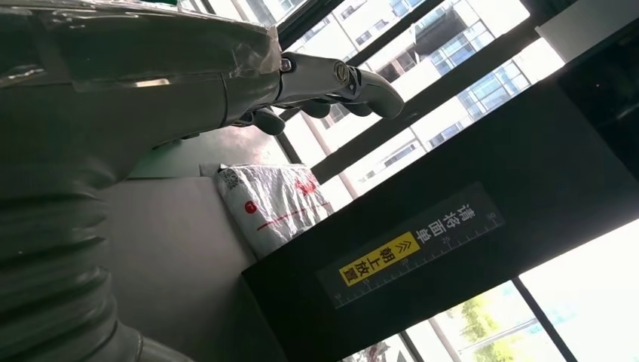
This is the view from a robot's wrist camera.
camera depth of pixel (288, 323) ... 16.1 inches
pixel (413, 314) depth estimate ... 14.0 inches
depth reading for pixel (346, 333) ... 15.0 inches
